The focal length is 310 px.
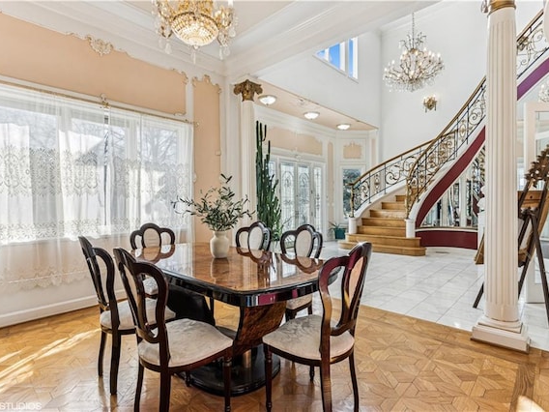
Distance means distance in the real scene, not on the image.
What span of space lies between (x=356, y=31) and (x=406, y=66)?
432cm

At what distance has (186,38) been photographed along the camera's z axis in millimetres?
2615

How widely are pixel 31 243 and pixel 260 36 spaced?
12.2 feet

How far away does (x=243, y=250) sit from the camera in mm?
2866

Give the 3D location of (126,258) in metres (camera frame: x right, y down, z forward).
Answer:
(-0.74, 0.26, 1.55)

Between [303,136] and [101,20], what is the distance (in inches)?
212

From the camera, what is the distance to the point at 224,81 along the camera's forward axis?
198 inches

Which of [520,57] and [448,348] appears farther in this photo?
[520,57]

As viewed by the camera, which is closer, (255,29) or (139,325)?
(139,325)

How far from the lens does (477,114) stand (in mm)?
6768

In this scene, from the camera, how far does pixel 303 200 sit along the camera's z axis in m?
8.37

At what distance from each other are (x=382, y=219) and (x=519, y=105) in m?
3.78

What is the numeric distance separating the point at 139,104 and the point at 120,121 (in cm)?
38

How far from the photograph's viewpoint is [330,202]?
9154 millimetres

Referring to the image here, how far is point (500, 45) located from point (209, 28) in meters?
2.37

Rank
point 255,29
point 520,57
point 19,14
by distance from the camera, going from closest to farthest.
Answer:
point 19,14 < point 255,29 < point 520,57

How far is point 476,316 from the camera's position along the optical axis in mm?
3196

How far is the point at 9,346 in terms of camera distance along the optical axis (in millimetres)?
2637

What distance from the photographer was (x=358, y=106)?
28.0 feet

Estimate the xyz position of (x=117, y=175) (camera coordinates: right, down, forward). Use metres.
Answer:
(-1.90, -0.37, 3.75)

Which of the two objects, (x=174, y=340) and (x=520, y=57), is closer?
(x=174, y=340)

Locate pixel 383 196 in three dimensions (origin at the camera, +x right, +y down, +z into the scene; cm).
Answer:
(293, -25, 837)

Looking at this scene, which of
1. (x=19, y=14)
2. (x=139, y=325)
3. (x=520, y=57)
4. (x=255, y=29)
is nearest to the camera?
(x=139, y=325)
